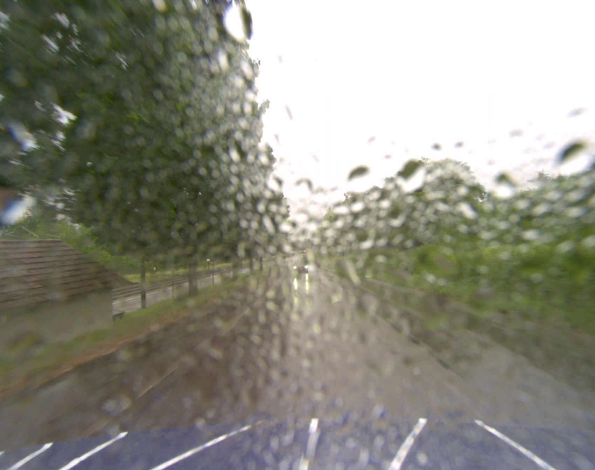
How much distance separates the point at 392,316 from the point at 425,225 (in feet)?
98.5

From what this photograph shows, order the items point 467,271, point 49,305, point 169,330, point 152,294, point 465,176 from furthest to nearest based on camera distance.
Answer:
point 465,176
point 152,294
point 467,271
point 49,305
point 169,330

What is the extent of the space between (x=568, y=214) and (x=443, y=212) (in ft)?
62.3

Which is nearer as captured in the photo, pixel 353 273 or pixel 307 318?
pixel 307 318

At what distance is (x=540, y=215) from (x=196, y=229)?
20.4m

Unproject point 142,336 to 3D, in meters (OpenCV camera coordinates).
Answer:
(-2.99, 1.99, 6.28)

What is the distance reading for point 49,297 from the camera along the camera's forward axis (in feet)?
33.0

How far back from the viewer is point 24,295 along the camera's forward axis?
956cm

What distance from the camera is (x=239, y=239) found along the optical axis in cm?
2293

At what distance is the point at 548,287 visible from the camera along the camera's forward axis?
7590mm

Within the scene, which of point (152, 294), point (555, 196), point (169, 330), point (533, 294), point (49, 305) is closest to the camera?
point (169, 330)

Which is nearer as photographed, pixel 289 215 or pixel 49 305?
pixel 49 305

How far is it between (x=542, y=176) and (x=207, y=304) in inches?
1157

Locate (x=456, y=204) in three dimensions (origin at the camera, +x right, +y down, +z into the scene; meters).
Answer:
(18.07, -3.37, 35.42)

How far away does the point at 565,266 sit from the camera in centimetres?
705

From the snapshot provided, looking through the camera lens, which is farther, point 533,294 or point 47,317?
point 47,317

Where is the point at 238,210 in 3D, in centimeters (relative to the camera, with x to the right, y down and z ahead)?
(-269, -107, 1525)

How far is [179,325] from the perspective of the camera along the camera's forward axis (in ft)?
25.3

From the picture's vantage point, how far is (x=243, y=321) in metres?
8.47

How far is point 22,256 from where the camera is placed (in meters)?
11.6

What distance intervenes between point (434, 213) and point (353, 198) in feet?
93.3

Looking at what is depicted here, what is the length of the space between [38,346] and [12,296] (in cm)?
180

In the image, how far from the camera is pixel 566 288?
22.1 feet
